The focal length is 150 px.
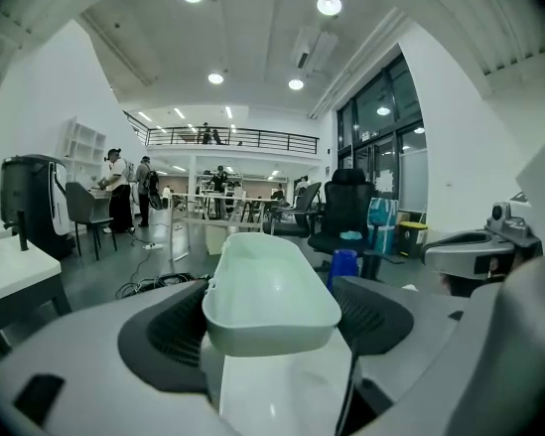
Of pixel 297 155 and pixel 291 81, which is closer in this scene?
pixel 291 81

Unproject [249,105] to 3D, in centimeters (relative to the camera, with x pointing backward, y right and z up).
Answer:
(-542.3, -96.4, 482.8)

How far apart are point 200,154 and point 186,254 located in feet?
15.056

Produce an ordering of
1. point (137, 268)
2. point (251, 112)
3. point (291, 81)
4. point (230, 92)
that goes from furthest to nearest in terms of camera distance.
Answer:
point (251, 112) → point (230, 92) → point (291, 81) → point (137, 268)

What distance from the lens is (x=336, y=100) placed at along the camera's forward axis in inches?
167.03

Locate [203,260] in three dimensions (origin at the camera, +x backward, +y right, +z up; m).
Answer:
(-1.565, -0.775, -0.487)

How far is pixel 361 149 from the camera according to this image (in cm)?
379.8

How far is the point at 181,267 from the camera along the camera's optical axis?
133.0 cm

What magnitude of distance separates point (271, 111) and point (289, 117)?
821mm

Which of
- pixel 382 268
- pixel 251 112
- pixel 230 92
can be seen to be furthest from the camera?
pixel 251 112

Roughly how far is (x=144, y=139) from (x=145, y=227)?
4597mm

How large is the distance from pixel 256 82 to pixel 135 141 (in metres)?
4.552

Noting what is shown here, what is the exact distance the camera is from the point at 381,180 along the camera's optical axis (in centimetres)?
319.9

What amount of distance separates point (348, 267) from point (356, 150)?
16.291 ft

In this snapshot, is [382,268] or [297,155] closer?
[382,268]

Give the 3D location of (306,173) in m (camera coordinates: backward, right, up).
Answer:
(-6.703, 1.582, 2.074)

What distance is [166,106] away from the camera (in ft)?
15.883

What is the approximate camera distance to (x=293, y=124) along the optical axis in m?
5.772

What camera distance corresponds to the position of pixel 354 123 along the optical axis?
3.994 metres

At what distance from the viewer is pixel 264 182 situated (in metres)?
6.705

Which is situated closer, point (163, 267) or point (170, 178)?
point (163, 267)

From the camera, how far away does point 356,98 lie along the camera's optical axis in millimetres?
3736

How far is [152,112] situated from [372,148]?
921.2cm
